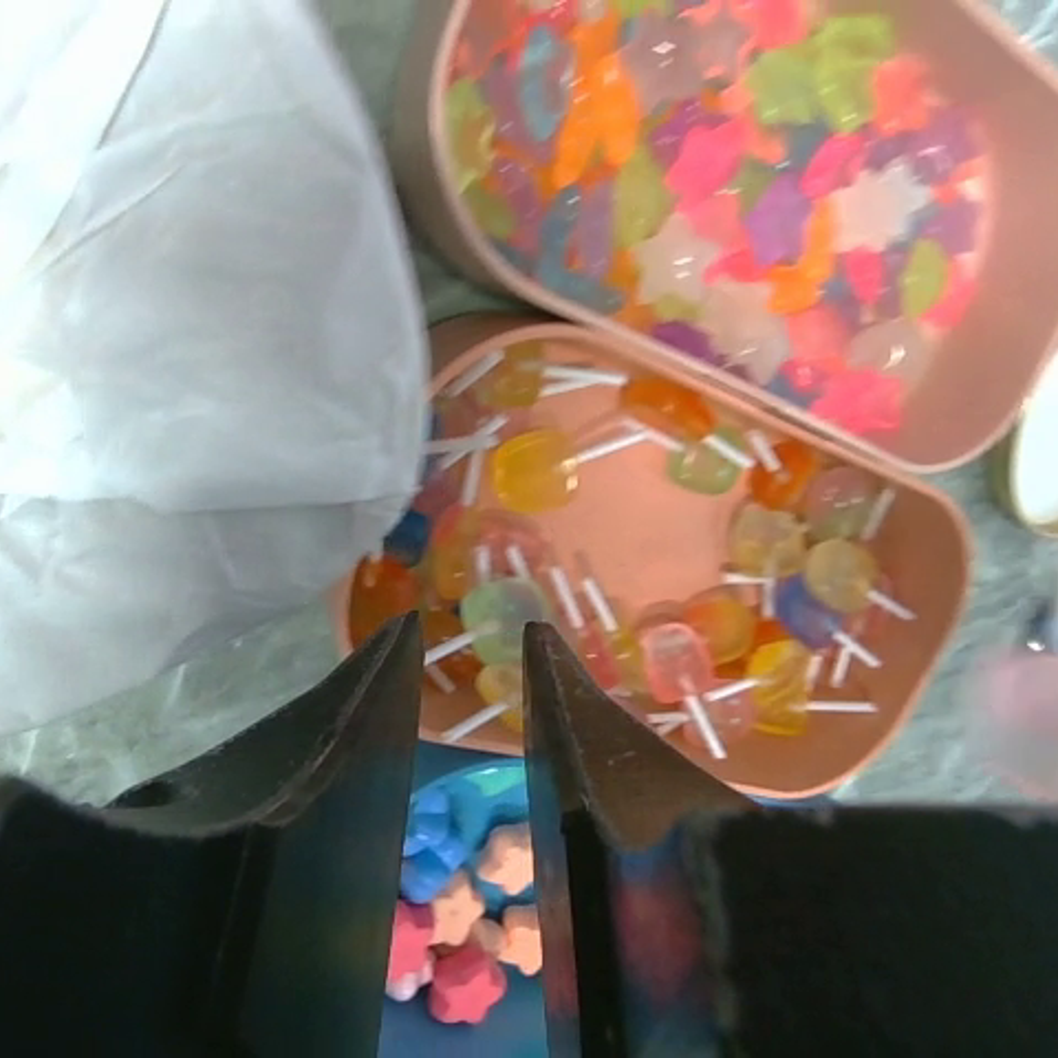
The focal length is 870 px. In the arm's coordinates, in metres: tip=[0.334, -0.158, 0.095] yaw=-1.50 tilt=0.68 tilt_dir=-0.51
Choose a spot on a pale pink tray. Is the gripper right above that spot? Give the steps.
Pale pink tray: at (1052, 159)
Spot straight below the gripper: (378, 534)
Offset right in the picture ≈ 0.189 m
Offset up in the picture ≈ 0.088 m
Picture right, in the arm's axes = (cos(yaw), sin(yaw)) = (cos(-1.50), sin(-1.50)) = (0.071, -0.997)
Picture up, in the arm's axes = (-sin(yaw), cos(yaw)) = (0.997, 0.071)
Move = offset right × picture right + offset up × picture up = 0.189 × (0.071, -0.997) + 0.088 × (0.997, 0.071) = (0.101, -0.182) m
Goal = tip + move = (0.334, -0.158) + (0.101, -0.182) = (0.435, -0.340) m
Distance to move = √(0.101² + (-0.182)²) = 0.208 m
Lined up (within 0.02 m)? 0.208 ≥ 0.02, so no
